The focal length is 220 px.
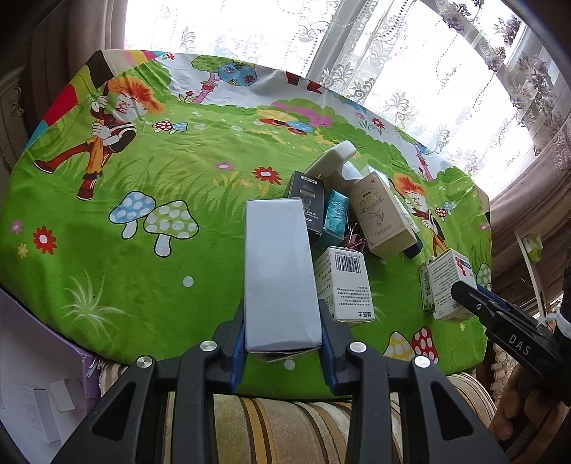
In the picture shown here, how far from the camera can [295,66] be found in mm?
476

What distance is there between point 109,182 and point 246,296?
9.41 inches

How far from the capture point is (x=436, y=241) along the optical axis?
35.1 cm

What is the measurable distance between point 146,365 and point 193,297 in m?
0.114

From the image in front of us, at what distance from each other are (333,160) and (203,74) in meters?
0.426

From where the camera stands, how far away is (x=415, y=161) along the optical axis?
496mm

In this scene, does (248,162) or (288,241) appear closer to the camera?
(288,241)

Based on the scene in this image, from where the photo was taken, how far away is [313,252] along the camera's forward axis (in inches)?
9.22

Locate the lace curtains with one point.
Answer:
(410, 64)

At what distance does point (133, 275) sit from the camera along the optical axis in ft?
0.528

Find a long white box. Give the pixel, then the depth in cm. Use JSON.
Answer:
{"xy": [280, 275], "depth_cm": 10.6}

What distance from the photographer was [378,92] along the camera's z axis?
1.554 ft

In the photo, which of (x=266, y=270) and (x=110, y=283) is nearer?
(x=266, y=270)

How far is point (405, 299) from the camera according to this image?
24.7 centimetres

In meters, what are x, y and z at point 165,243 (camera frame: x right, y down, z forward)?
(-0.110, -0.003, 0.187)

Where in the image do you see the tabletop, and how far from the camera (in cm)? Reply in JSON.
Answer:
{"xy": [142, 200], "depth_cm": 20.2}

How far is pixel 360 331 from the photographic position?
20.5 centimetres

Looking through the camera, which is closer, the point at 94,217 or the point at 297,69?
the point at 94,217

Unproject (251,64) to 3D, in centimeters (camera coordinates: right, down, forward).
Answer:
(-7.5, -46.4, 41.3)

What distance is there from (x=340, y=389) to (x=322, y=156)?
23.1 cm
